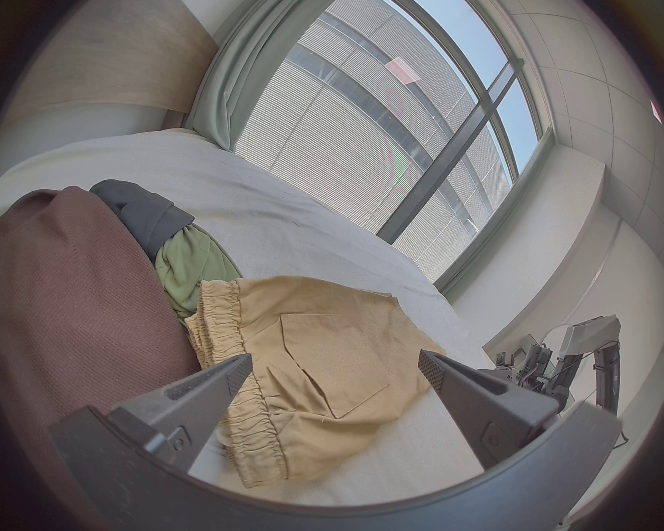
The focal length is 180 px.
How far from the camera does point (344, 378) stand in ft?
0.535

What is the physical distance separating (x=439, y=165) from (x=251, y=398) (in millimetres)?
1670

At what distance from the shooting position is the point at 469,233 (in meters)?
1.675

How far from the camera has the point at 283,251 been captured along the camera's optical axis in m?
0.353

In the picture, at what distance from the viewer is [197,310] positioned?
12.7cm

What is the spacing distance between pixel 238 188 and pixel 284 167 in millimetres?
695

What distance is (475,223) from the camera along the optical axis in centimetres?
161.5

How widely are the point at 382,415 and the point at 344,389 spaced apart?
0.176 feet

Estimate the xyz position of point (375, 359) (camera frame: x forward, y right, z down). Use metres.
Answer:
(0.217, 0.057, 0.124)

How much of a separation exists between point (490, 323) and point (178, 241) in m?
2.264

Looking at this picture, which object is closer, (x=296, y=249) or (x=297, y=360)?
(x=297, y=360)

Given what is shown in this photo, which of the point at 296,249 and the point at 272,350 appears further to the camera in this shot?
the point at 296,249

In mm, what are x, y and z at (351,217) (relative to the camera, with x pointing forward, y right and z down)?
(1382, 153, -380)

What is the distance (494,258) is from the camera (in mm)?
1520

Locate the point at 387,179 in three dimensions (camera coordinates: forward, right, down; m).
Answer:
(1.256, 0.420, -0.658)

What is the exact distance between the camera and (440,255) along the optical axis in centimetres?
177.9

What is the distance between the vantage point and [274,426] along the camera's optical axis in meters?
0.090

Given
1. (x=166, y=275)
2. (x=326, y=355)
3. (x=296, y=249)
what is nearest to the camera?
(x=166, y=275)

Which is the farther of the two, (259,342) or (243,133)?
(243,133)

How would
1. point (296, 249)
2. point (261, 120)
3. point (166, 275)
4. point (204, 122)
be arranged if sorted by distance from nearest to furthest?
point (166, 275) < point (296, 249) < point (204, 122) < point (261, 120)

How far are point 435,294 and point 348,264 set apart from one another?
83.9 cm

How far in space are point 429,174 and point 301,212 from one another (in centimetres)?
121.2

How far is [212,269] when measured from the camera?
6.86 inches
